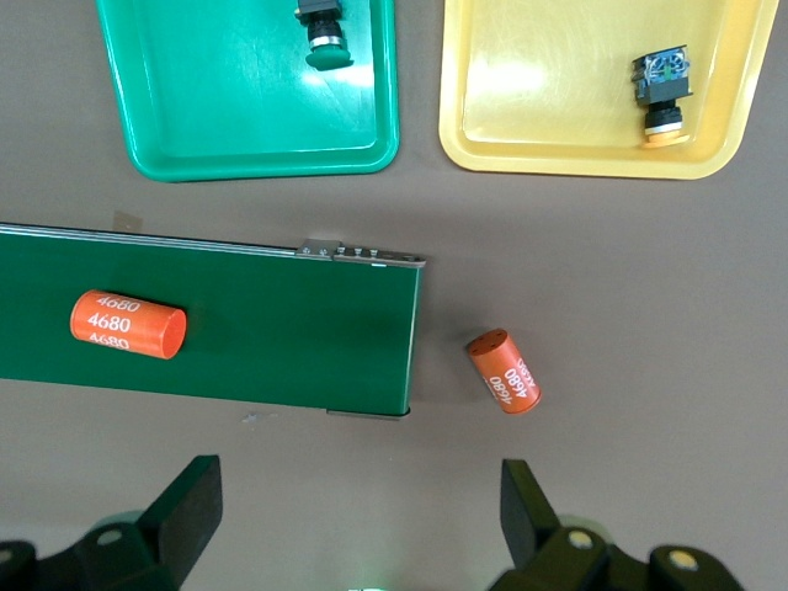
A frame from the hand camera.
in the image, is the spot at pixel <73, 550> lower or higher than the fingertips lower
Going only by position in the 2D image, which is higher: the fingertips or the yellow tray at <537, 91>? the yellow tray at <537, 91>
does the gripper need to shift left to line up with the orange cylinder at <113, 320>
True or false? true
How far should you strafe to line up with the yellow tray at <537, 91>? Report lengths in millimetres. right by 141
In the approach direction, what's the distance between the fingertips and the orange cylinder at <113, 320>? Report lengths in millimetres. 260
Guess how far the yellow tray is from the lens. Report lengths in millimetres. 431
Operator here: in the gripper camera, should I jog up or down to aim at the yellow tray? up
